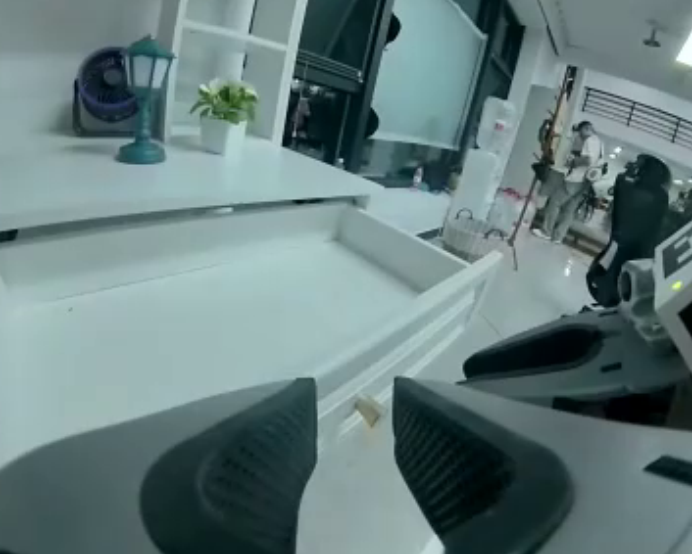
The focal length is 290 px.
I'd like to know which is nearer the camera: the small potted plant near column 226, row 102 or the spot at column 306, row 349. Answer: the spot at column 306, row 349
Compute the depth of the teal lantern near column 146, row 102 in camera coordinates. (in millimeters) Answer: about 344mm
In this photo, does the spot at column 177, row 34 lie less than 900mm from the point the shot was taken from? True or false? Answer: true
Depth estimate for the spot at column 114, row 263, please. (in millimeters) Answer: about 311mm
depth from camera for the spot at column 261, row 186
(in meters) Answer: about 0.390m
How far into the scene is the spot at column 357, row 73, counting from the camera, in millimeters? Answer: about 1461mm
